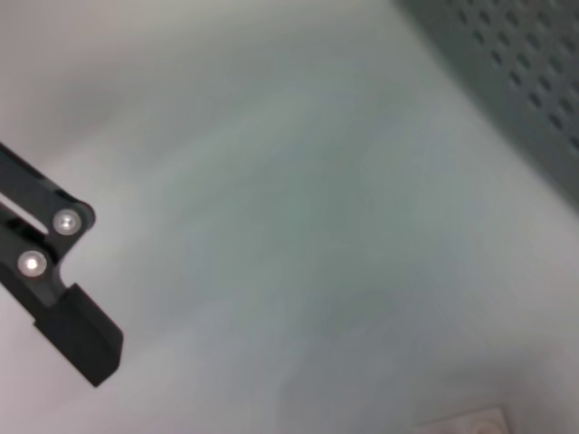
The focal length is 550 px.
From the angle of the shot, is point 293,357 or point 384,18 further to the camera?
point 384,18

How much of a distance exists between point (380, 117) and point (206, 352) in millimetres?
121

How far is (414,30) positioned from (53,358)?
199mm

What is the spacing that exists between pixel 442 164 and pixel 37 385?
18.3 centimetres

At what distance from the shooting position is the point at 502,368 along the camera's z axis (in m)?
0.199

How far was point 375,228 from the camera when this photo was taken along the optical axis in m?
0.220

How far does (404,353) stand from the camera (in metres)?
0.204

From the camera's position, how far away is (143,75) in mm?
254

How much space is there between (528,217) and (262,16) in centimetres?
14.8

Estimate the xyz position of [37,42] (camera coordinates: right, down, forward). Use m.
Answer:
(-0.123, -0.085, 0.265)

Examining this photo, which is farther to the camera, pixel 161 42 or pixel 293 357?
pixel 161 42

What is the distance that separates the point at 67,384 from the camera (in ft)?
0.697

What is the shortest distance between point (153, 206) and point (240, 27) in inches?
3.70

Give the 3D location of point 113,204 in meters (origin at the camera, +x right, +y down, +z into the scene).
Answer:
(-0.077, -0.007, 0.235)

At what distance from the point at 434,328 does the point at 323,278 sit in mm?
46

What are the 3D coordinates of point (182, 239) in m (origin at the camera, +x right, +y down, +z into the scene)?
(-0.047, 0.008, 0.227)

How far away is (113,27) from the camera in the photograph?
26.3 cm

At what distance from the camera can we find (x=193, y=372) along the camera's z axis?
0.209 metres

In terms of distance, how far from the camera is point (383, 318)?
209 mm

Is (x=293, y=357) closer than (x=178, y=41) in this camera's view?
Yes

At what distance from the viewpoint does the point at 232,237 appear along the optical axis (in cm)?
22.5
